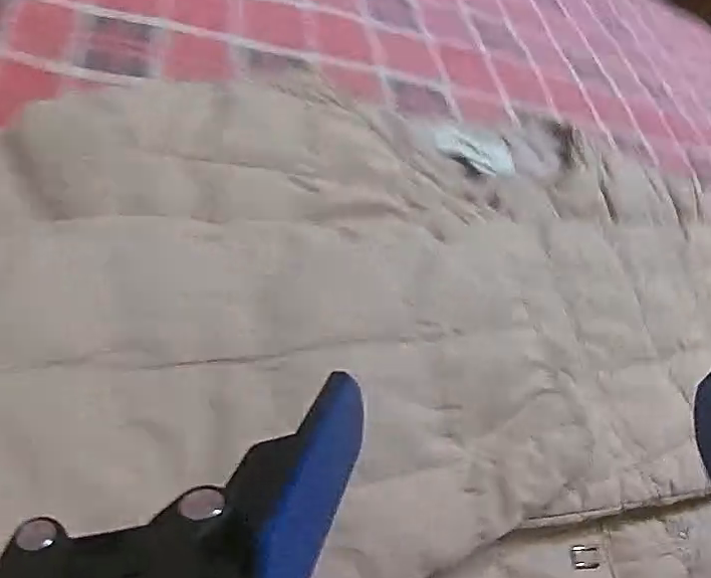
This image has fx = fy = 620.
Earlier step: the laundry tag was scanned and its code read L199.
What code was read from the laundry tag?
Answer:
L199
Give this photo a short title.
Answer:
Gripper above a quilted garment
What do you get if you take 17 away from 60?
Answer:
Taking 17 away from 60 leaves 43.
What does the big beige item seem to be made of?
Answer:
Quilted, padded fabric
Distance of the beige quilted jacket @ 288,330 from the lens?
Answer:
About 24.9 cm.
Which would the camera see as farther away: point 577,41 or point 78,36?
Answer:
Point 577,41.
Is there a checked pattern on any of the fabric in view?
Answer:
Yes, some of the fabric has a checked pattern.
